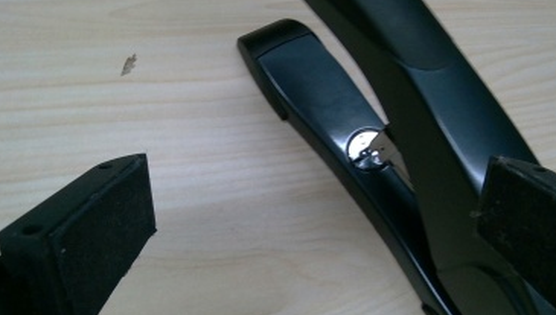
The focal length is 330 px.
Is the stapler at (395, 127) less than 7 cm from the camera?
Nope

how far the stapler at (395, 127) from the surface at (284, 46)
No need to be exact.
10 cm

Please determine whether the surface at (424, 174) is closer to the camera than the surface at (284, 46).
Yep

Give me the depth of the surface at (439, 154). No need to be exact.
12 cm

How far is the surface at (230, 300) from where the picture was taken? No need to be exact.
16 cm

